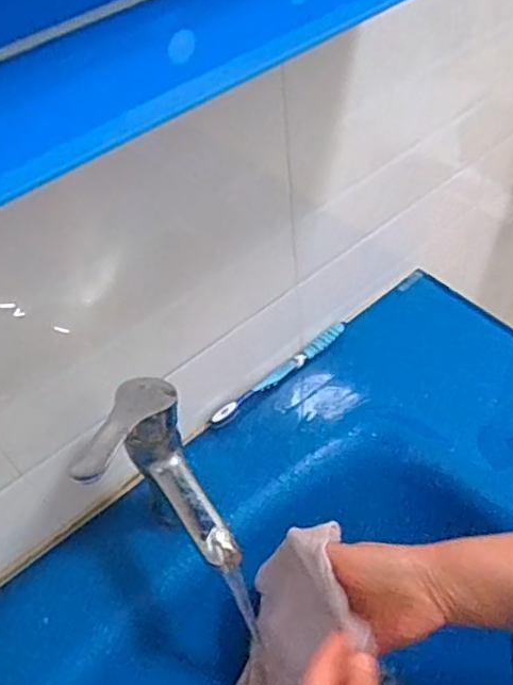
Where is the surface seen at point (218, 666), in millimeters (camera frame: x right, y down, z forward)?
(-35, 298, 573)

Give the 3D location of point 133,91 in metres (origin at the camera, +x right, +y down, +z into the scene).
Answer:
(-0.073, -0.149, 0.390)

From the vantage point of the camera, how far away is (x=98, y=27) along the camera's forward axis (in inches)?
14.07

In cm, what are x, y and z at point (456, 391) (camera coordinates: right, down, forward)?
(21.1, 5.2, 66.2)

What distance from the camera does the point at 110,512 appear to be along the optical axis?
1.943 ft

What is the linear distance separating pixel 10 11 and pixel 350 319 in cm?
47.0

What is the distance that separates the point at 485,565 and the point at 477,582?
0.01 metres

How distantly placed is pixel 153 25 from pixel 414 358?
0.44 m

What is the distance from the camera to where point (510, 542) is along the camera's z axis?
425 mm

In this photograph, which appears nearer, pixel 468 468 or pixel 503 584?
pixel 503 584

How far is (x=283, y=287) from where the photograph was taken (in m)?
0.61

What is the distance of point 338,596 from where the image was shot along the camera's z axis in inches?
18.09

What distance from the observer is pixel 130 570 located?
57.3cm

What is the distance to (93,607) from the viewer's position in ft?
1.83

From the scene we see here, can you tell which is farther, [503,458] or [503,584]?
[503,458]

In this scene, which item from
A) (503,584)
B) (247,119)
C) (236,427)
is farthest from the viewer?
(236,427)

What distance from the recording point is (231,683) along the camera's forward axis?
1.889ft

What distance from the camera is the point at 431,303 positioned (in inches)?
28.36

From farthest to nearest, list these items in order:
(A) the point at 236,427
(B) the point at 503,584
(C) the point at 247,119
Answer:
(A) the point at 236,427 > (C) the point at 247,119 > (B) the point at 503,584

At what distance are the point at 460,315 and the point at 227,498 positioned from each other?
0.33m

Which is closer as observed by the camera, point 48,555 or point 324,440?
point 48,555

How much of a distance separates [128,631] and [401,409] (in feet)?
1.11

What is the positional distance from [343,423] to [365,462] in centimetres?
4.7
